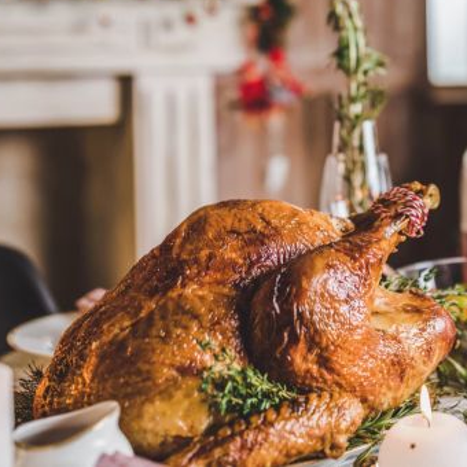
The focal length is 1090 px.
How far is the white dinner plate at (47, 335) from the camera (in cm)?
134.8
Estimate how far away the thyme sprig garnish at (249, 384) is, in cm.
86.7
